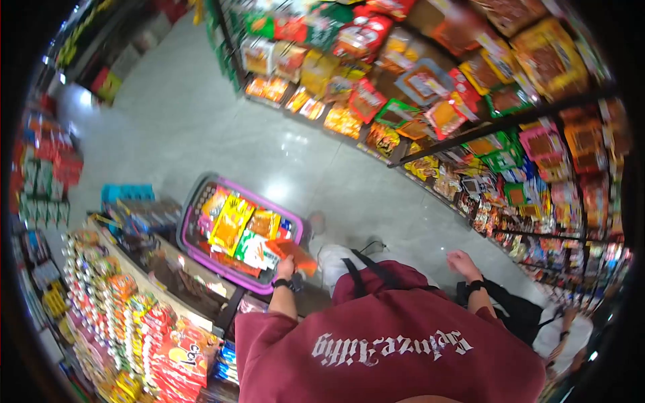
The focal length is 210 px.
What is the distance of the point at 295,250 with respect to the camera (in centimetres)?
82.7

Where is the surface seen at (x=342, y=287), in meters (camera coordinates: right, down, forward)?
(0.057, 0.247, 0.555)

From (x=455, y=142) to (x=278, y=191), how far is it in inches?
43.10

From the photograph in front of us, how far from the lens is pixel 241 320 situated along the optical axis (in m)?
0.391

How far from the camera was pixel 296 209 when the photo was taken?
1355 mm

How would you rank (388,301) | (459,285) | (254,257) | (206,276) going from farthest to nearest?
(254,257) > (206,276) > (459,285) > (388,301)

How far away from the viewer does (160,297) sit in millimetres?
463

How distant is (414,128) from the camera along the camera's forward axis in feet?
3.607

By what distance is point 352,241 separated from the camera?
1.362 m

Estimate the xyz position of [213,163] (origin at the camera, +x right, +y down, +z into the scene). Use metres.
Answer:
(-0.751, -0.254, 1.263)

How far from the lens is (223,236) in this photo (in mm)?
961

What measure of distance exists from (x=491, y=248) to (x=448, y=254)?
145.9cm

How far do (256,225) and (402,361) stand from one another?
3.113ft

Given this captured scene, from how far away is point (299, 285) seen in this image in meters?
0.583

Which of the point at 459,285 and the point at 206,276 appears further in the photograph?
the point at 206,276

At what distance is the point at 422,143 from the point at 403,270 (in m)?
0.996

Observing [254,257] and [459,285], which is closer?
[459,285]

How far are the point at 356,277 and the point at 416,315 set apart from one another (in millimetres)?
259

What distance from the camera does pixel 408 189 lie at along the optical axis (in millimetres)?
1439

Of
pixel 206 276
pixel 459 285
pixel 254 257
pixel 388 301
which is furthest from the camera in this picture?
pixel 254 257

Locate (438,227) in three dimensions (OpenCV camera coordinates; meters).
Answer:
(0.911, 0.214, 1.440)

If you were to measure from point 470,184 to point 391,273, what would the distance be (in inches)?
42.06
